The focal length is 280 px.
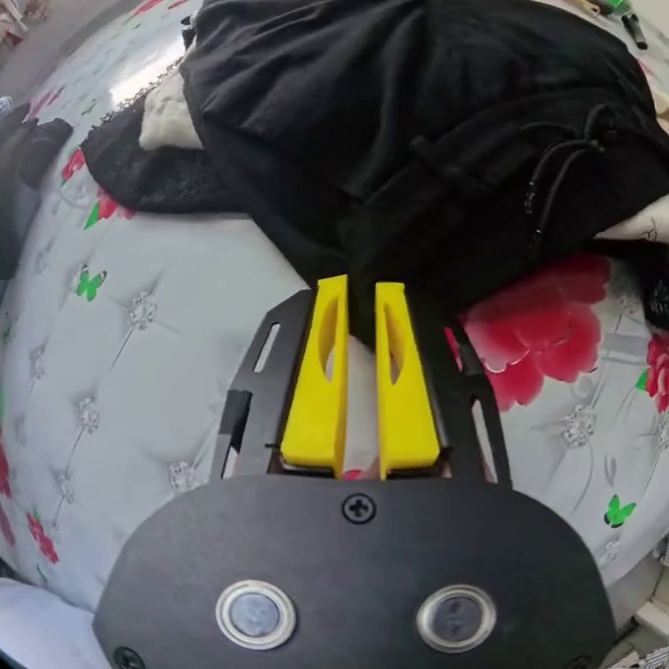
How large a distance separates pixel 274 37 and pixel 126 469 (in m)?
0.488

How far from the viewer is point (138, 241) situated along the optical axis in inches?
10.40

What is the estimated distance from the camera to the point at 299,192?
0.227m

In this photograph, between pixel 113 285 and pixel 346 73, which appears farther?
pixel 113 285

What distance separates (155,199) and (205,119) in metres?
0.107

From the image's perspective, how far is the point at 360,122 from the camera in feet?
0.600

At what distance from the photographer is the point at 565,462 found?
182 millimetres

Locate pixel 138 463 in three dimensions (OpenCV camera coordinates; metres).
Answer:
(-0.196, 0.138, 0.233)

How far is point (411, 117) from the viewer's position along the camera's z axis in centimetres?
16.8

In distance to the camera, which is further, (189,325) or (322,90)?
(189,325)

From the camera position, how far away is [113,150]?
27.8 centimetres

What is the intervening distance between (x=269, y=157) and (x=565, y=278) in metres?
0.295

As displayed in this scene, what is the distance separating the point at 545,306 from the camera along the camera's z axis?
0.201 metres

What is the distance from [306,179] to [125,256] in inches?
8.95

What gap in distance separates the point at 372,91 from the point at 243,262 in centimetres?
18.8

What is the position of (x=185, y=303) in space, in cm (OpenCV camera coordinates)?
(-14.1, -2.5, 24.5)

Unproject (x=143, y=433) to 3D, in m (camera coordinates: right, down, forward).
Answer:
(-0.186, 0.104, 0.236)

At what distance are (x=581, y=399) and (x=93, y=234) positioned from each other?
1.882 feet

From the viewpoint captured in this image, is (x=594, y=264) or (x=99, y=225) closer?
(x=594, y=264)

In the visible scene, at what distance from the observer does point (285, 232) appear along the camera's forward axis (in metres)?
0.230

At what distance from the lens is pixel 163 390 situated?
0.238 metres
